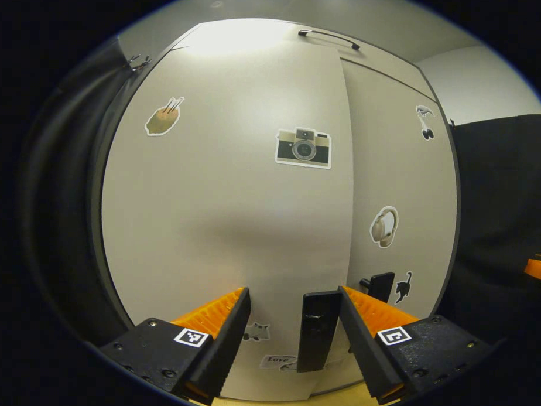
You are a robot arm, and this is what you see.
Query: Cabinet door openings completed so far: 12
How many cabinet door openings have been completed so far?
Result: So far, 12 cabinet door openings have been completed.
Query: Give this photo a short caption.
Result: Gripper facing a sticker-covered white cabinet
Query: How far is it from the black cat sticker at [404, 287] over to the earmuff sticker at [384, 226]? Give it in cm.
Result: 11.7 centimetres
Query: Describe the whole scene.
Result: A gripper with black and orange fingers points at a pale cabinet decorated with several stickers, including one of a camera. The cabinet has dark handles, and dark fabric hangs on both sides of it. The fisheye lens makes everything look curved.
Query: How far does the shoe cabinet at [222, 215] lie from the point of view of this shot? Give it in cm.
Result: 13.4 centimetres
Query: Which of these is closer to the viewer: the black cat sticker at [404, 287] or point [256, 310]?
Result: point [256, 310]
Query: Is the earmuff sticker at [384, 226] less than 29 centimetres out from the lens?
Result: yes
